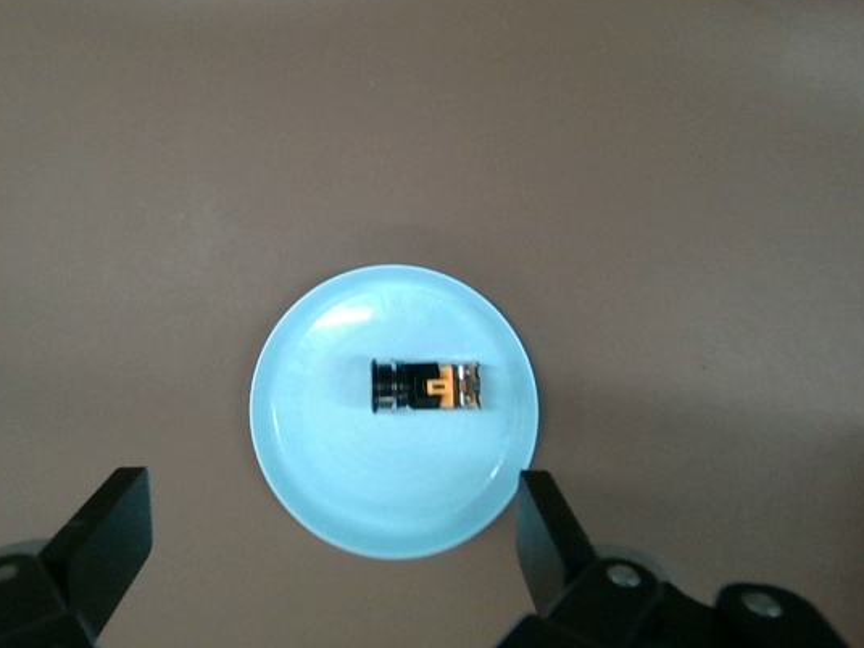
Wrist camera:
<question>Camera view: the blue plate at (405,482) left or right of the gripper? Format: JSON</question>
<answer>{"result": "right"}</answer>
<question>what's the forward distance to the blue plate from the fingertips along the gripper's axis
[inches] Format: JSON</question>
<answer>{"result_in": 9.3}</answer>
